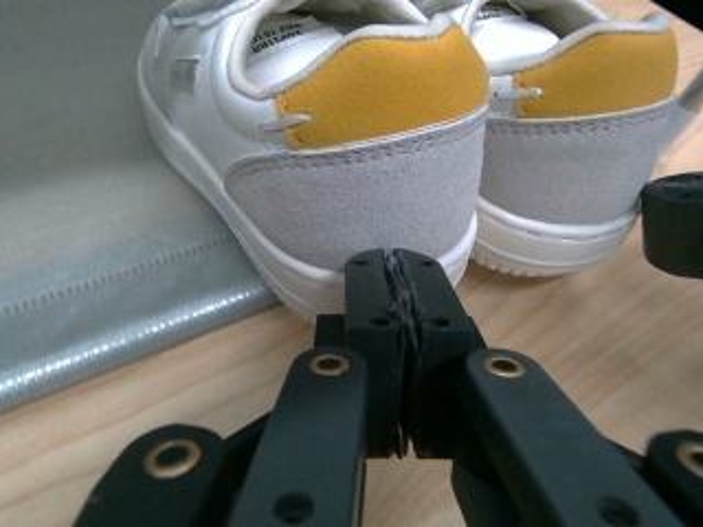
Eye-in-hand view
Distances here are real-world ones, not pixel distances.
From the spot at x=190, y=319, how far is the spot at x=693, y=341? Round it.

The distance from the spot at x=190, y=319 to the spot at x=693, y=341 is 0.16 m.

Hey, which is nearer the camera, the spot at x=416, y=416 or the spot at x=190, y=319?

Comparing the spot at x=416, y=416 with the spot at x=190, y=319, the nearer to the camera is the spot at x=416, y=416.

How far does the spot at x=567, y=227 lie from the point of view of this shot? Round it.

From the lens, the spot at x=567, y=227 is about 0.14 m away.

